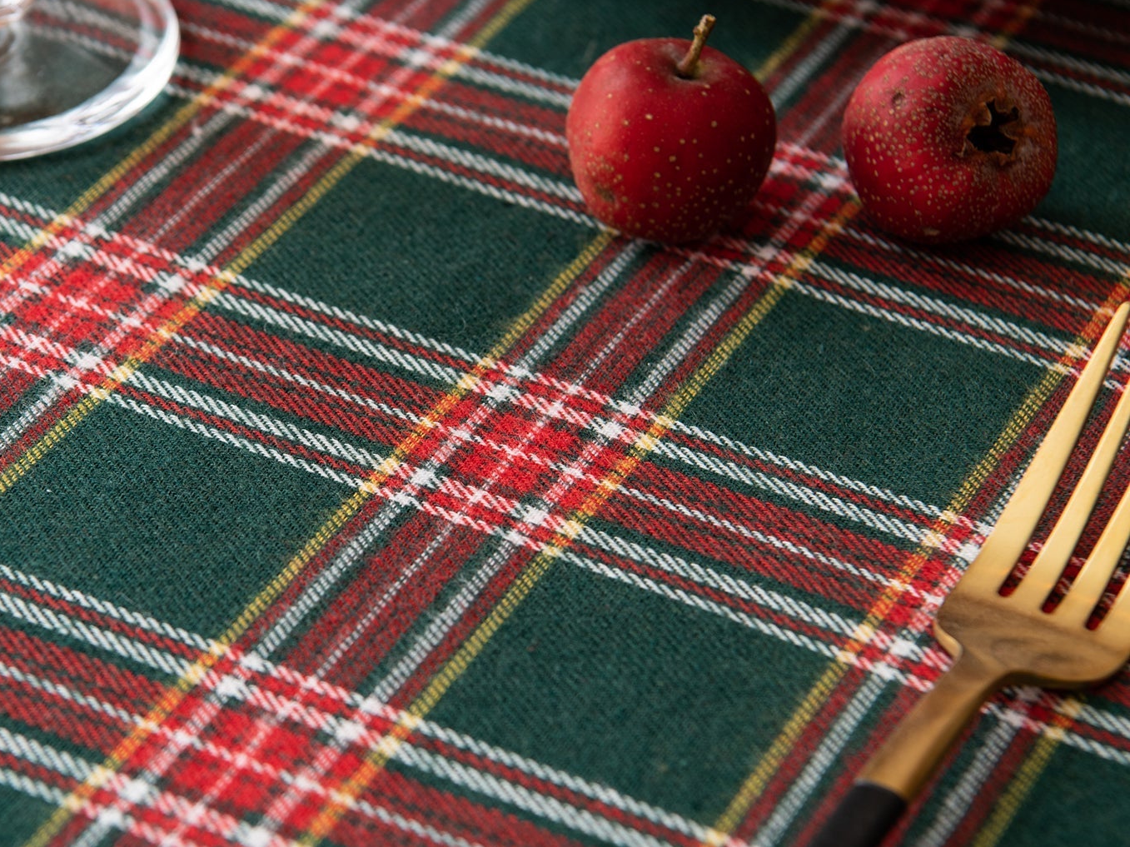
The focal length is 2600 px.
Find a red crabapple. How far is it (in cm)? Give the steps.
Location: (669, 138)
Edge pixels: (640, 237), (707, 16)
Size in pixels = sqrt((707 - 640)^2 + (237 - 16)^2) = 231 px
Physical size ≈ 2.7 cm
Distance = focal length * physical size / size in pixels = 2600 * 2.7 / 231 = 30.4 cm
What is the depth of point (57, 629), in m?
0.266
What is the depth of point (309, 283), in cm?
30.5
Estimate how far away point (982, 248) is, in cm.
31.3
